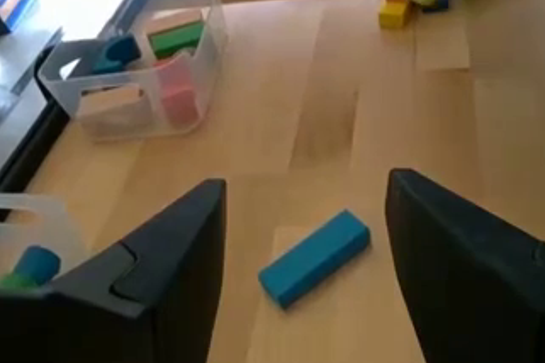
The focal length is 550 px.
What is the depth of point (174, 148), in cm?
48.9
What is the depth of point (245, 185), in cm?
43.4
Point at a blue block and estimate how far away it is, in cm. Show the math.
Position in the image: (314, 258)
Edges: (266, 294), (362, 223)
Size in pixels = sqrt((362 - 266)^2 + (294 - 223)^2) = 119 px
Real size ≈ 7.8 cm
Depth = focal length * real size / size in pixels = 550 * 7.8 / 119 = 36.1 cm
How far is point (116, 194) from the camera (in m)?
0.464
